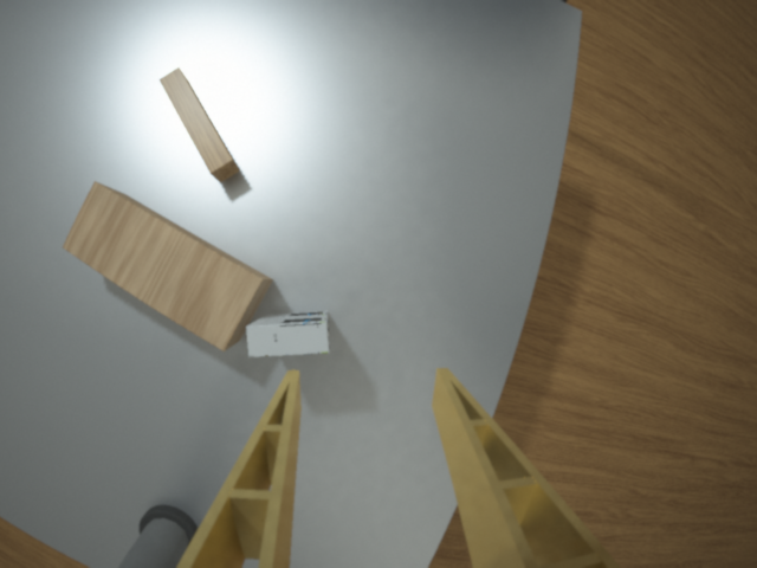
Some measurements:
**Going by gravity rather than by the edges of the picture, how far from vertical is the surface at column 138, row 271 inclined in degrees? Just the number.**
90

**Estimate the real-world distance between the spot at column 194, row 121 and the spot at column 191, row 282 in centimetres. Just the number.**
19.7

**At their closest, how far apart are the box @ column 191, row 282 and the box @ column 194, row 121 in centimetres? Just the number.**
7.2

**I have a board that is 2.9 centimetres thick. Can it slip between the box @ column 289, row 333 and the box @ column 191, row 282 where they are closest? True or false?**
False

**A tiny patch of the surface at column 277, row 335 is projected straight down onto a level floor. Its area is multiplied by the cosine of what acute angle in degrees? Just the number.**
0

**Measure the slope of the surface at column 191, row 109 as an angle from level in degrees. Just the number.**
0

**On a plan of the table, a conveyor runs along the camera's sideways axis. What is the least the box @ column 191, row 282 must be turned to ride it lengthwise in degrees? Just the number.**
29

